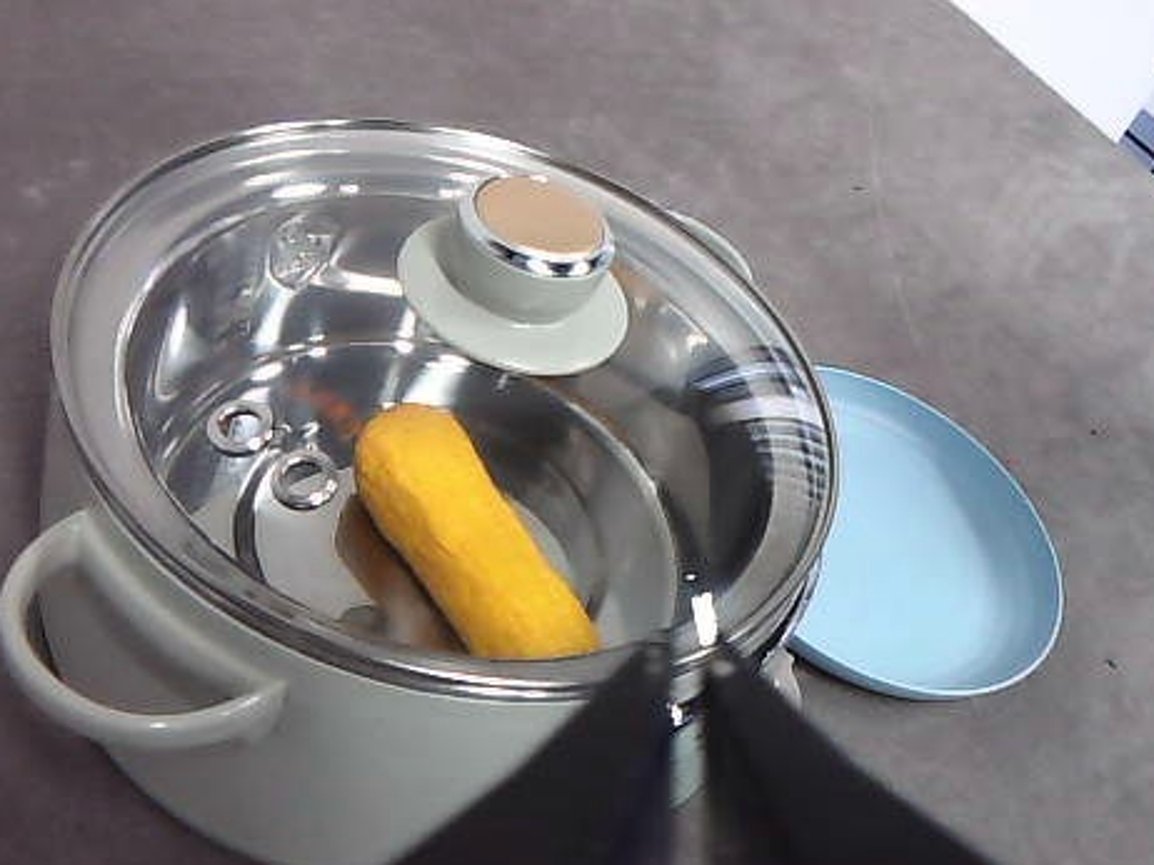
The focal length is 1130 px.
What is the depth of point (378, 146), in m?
0.41
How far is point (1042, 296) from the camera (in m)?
0.80
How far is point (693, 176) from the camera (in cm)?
74.4
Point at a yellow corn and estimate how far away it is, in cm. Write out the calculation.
Position in the image: (473, 533)
Edge pixels: (418, 579), (519, 509)
Size in pixels = √((519 − 418)² + (579 − 509)²) = 123 px
Physical size ≈ 4.0 cm
Distance = focal length × physical size / size in pixels = 1130 × 4.0 / 123 = 36.7 cm
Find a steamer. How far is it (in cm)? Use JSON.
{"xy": [373, 561], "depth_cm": 40.2}
